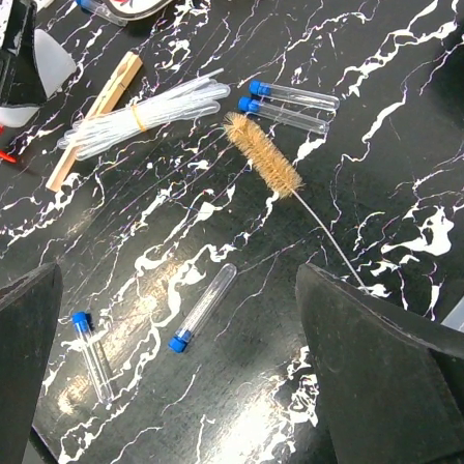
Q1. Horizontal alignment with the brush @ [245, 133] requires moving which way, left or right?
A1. right

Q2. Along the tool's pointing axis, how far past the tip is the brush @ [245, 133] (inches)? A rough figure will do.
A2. 9

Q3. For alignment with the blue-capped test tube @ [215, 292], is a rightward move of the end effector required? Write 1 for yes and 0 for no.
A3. 1

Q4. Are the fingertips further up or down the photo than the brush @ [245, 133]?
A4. down

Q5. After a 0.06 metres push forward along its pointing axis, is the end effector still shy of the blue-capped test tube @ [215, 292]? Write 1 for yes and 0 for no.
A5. 1

